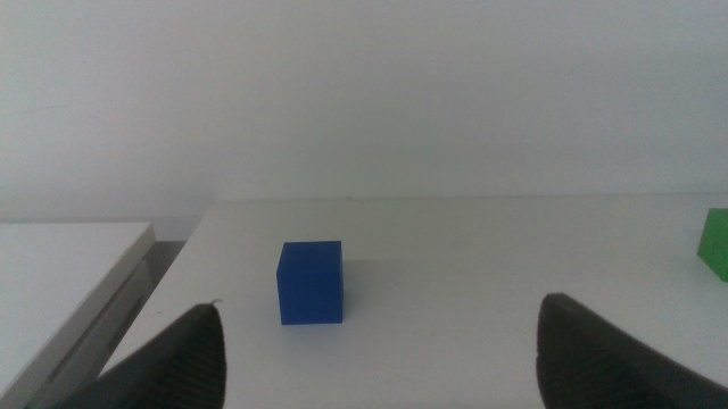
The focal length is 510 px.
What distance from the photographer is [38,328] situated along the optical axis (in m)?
0.424

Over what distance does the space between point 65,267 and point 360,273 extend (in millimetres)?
291

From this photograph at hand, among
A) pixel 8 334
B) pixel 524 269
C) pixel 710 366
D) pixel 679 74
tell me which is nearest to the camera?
pixel 710 366

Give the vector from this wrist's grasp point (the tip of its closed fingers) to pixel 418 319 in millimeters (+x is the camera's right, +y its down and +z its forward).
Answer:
(42, 65, 312)

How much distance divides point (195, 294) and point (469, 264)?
261 mm

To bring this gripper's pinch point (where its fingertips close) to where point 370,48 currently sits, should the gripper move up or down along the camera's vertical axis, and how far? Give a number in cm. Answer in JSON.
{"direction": "up", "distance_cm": 20.4}

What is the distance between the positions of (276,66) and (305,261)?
263 millimetres

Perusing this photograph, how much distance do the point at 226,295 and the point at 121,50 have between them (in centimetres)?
31.1

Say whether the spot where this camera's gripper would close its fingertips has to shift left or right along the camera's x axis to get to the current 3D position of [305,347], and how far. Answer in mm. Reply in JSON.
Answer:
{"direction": "left", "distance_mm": 50}

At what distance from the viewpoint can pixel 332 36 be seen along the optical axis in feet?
1.855

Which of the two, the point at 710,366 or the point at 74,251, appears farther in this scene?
the point at 74,251

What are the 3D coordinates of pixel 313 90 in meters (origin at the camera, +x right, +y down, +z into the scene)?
(-0.057, -0.131, 0.590)

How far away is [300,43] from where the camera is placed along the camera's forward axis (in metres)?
0.569

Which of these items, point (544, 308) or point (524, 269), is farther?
point (524, 269)

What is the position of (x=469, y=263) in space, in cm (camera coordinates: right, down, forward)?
(10.4, 5.8, 50.7)

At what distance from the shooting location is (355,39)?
1.858 feet

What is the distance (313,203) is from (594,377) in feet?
1.825

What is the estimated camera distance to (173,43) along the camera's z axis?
571 mm

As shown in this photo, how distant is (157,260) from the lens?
597 mm

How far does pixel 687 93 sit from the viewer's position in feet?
1.927

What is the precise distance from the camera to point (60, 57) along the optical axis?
0.577 m

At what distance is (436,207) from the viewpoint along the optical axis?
620 mm

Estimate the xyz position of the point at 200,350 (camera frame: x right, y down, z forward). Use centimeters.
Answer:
(-3.3, 2.9, 10.4)

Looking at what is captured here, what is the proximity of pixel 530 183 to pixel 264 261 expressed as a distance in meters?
0.338

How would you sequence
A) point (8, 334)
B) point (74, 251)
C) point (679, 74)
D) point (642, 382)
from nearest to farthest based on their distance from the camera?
point (642, 382)
point (8, 334)
point (74, 251)
point (679, 74)

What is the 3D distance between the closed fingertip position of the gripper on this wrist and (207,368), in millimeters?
38
